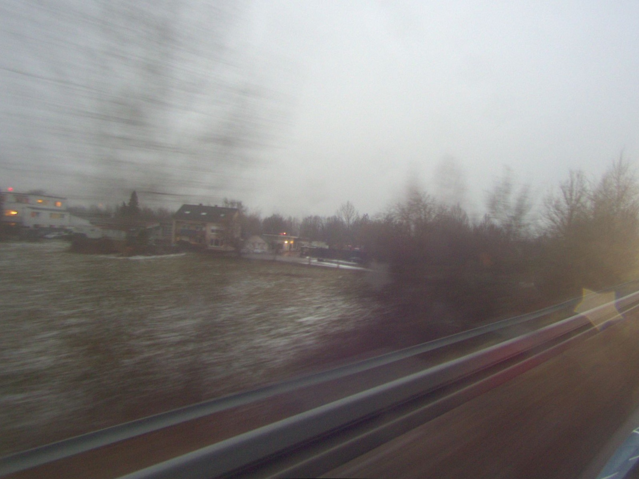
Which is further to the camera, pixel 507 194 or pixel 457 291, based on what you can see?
pixel 507 194

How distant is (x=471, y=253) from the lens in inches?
380

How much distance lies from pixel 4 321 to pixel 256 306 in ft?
75.9

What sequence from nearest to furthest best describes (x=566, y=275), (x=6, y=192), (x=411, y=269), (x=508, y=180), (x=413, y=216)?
(x=6, y=192), (x=411, y=269), (x=413, y=216), (x=508, y=180), (x=566, y=275)

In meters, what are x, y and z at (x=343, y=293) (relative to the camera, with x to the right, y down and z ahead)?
(0.70, 1.48, 11.18)

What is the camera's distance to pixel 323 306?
30.8 meters

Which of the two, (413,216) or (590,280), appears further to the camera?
(590,280)

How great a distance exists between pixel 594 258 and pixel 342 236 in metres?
54.3

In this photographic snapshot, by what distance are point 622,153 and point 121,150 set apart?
33423 mm

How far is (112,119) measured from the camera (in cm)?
479

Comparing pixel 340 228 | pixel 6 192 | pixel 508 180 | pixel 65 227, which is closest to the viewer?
pixel 6 192

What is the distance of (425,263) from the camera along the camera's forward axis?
9278 mm

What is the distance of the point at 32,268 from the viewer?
4.70 metres

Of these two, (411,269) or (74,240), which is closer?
(74,240)

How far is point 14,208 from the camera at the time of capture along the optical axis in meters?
5.92

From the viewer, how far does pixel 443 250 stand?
1068cm

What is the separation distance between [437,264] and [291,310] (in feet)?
64.8

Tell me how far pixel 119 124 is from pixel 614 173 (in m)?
31.8

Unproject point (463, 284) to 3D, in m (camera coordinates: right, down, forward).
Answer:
(3.81, 1.12, 10.34)

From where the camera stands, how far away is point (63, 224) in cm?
645

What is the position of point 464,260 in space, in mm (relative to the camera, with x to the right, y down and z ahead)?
(4151, 571, 11242)

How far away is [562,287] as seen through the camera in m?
20.0

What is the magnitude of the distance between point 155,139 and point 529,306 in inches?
404
